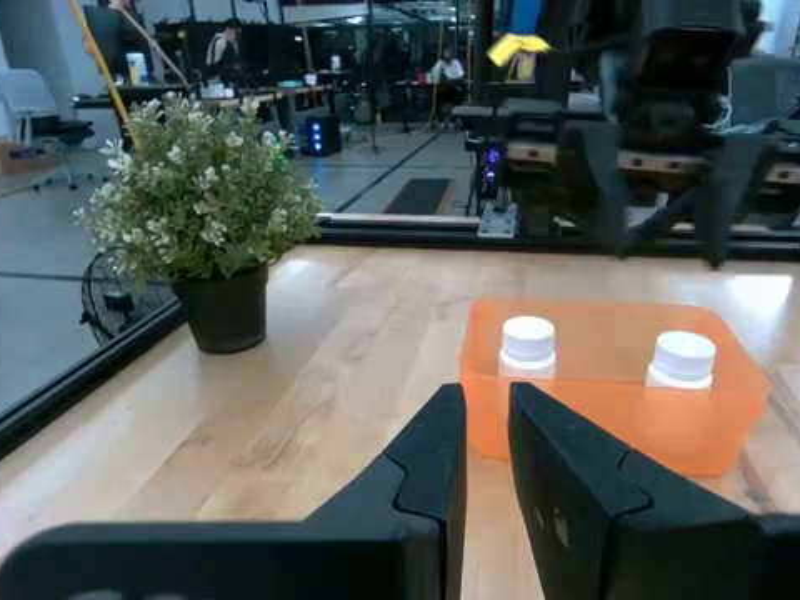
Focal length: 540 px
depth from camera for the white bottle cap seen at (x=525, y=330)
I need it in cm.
36.4 cm.

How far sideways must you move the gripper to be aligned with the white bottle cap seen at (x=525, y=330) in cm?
5.1 cm right.

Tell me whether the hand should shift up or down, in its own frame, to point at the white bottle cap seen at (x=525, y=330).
Down.

